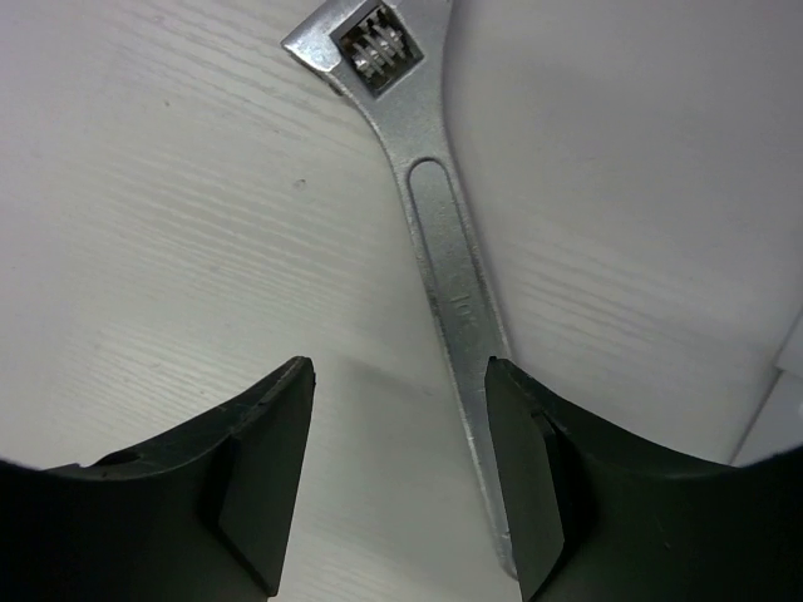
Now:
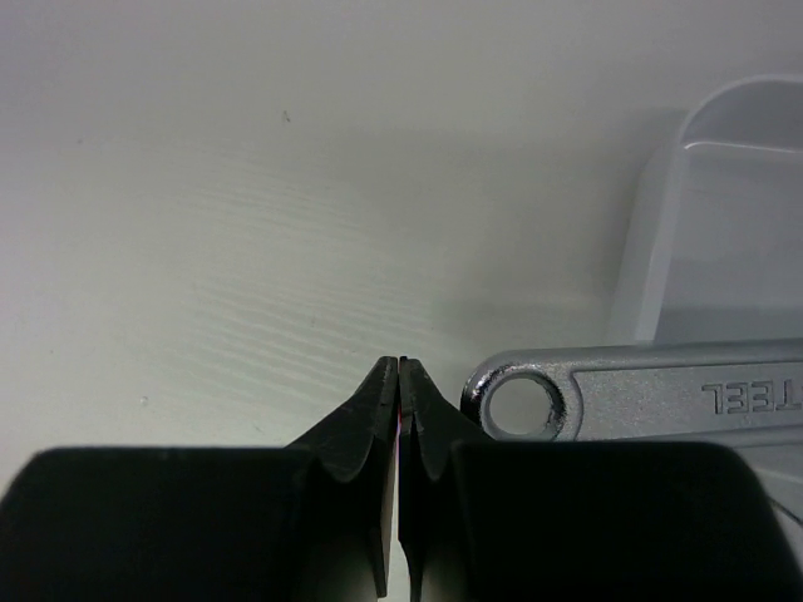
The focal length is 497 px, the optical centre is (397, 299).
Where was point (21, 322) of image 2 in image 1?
[126, 54]
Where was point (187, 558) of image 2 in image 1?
on the gripper
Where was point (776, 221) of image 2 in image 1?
out of view
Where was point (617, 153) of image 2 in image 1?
out of view
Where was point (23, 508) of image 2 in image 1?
on the gripper
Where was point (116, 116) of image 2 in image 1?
out of view
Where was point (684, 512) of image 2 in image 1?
on the gripper
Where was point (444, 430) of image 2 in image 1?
on the gripper
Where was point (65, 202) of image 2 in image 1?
out of view
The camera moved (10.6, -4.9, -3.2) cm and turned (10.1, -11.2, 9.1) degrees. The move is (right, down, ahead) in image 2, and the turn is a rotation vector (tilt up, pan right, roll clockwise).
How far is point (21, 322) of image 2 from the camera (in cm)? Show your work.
In image 1: (126, 54)
Lens distortion: small
With the camera's turn undone = (126, 54) rotated by (-10.1, 11.2, -9.1) degrees = (229, 202)
Disparity in x = 229 - 21 = 208 px
Pixels from centre = 229 - 397 = -168 px
Depth = (focal length * move right - pixels from centre * move ahead) / disparity = (497 * 10.6 - (-168) * (-3.2)) / 208 = (5268.2 - 537.6) / 208 = 4730.6 / 208 = 22.7 cm
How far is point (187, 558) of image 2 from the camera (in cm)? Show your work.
In image 1: it moves with the camera, so can't triangulate
Depth: about 3.0 cm
